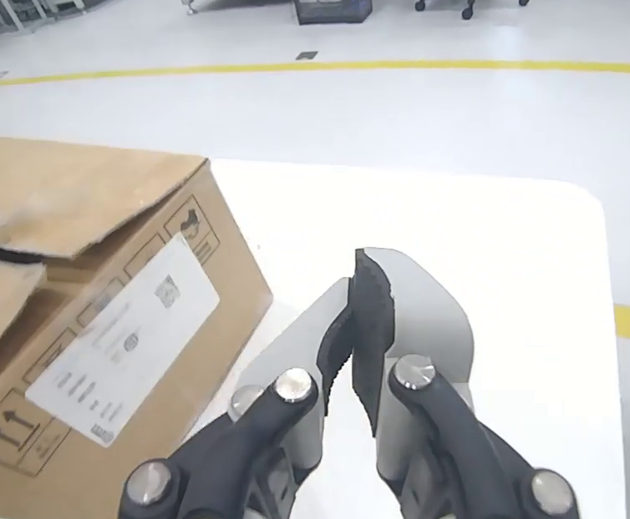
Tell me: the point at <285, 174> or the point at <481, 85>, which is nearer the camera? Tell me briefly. the point at <285, 174>
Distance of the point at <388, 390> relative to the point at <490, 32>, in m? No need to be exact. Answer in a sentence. The distance is about 2.59 m.
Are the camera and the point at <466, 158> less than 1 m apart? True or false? false
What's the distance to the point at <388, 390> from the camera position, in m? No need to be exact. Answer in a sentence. Its depth is about 0.08 m.
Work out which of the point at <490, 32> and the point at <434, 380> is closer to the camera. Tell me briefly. Should be the point at <434, 380>.
